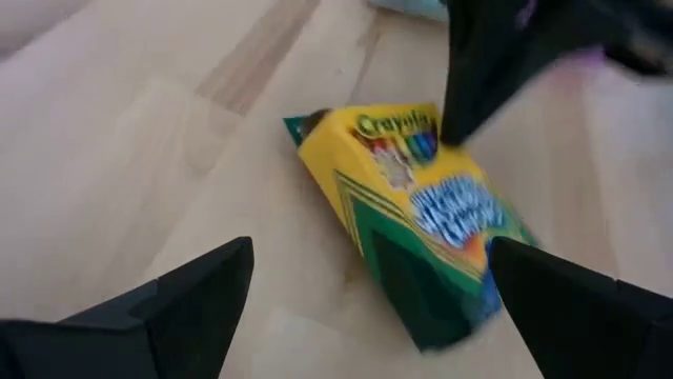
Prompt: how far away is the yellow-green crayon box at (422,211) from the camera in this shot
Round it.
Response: 0.14 meters

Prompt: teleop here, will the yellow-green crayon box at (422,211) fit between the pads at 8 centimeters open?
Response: no

